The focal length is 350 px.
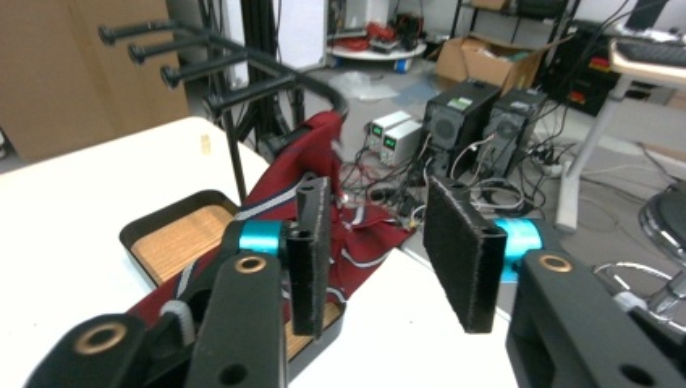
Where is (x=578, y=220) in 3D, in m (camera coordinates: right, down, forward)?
(0.964, 0.112, 1.430)

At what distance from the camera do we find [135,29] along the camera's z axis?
0.24 metres

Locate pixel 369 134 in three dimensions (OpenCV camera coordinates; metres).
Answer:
(0.130, -0.284, 1.714)

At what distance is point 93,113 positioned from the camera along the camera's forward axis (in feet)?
5.00

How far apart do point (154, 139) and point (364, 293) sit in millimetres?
405

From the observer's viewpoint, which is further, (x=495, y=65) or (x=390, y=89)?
(x=390, y=89)

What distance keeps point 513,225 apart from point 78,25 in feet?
5.85

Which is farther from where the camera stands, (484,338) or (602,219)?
(602,219)

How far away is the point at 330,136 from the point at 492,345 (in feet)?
0.74

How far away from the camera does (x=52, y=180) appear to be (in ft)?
1.38

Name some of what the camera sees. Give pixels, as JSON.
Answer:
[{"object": "tie", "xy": [363, 238]}]

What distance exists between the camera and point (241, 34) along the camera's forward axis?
1193mm

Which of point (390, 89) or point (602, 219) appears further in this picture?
point (390, 89)

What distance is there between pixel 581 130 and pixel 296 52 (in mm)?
1771

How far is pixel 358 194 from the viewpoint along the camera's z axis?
4.781 feet

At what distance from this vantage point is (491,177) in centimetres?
156.9

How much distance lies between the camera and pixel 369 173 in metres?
1.58

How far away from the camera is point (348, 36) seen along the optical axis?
2.58 metres
